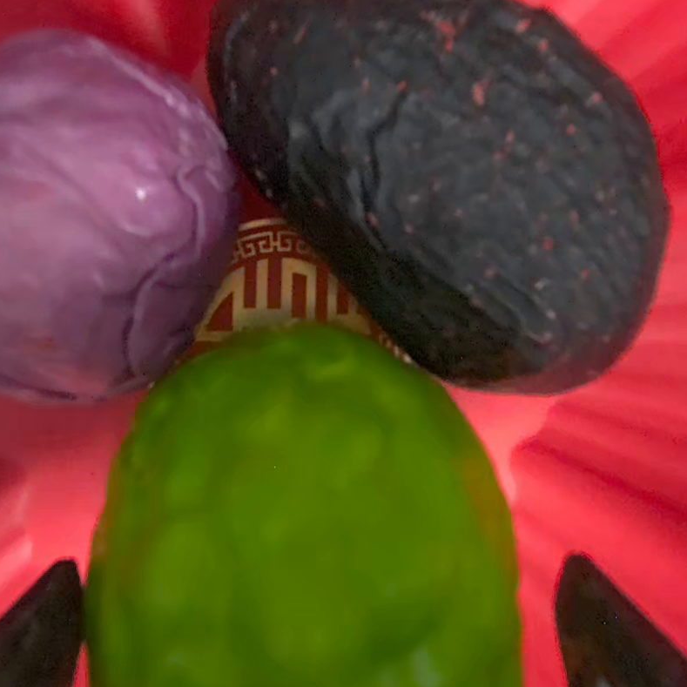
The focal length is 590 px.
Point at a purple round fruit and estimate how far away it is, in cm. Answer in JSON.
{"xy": [52, 223], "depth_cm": 7.9}
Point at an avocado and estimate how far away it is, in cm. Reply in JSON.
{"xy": [440, 158], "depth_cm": 8.4}
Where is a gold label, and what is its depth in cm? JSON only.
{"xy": [274, 284], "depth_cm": 13.3}
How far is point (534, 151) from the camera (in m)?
0.08
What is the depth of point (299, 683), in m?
0.07
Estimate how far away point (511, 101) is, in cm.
8.4
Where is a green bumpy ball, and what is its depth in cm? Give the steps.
Position in the image: (296, 458)
Endpoints: (92, 549), (515, 549)
Apparent span = 515 - 92 = 423 px
True span ≈ 6.3 cm
Distance from the camera = focal length * true span / apparent span = 590 * 6.3 / 423 = 8.8 cm
